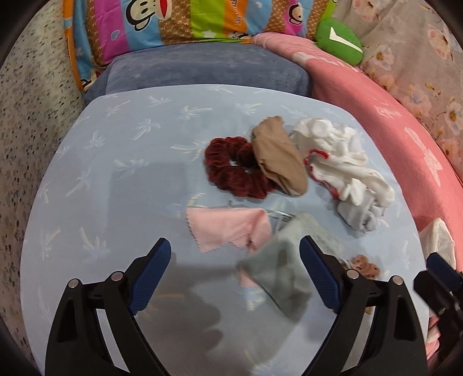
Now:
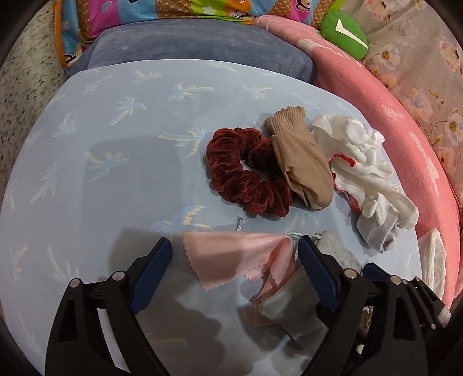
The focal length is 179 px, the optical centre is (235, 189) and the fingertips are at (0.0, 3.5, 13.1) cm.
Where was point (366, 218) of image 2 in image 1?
[343, 201]
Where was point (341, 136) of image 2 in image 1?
[311, 134]
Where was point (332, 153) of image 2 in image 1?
[309, 150]
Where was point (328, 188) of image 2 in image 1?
[300, 176]
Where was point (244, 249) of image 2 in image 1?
[228, 218]
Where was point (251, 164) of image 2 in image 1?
[239, 162]
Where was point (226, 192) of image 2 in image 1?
[218, 182]
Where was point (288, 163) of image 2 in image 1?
[261, 156]
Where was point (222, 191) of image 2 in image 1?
[216, 182]
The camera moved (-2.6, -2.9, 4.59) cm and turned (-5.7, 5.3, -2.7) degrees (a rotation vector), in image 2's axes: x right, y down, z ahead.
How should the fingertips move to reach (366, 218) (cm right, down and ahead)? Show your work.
Same point in image 1: (343, 201)
Lens distortion: too large to triangulate
Depth ≈ 14.8 cm
Right of the camera ≈ 13.7 cm
Down from the camera ≈ 3.0 cm
Offset = (right, down, depth) − fingertips = (13.7, 3.0, 14.8) − (0.0, 3.5, 13.1) = (13.7, -0.5, 1.7) cm
Between the fingers? no
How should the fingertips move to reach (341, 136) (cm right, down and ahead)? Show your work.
Same point in image 1: (311, 134)
Lens distortion: too large to triangulate
Depth ≈ 13.9 cm
Right of the camera ≈ 9.8 cm
Down from the camera ≈ -4.9 cm
Offset = (right, down, depth) − fingertips = (9.8, -4.9, 13.9) − (0.0, 3.5, 13.1) = (9.8, -8.4, 0.8) cm
Between the fingers? no
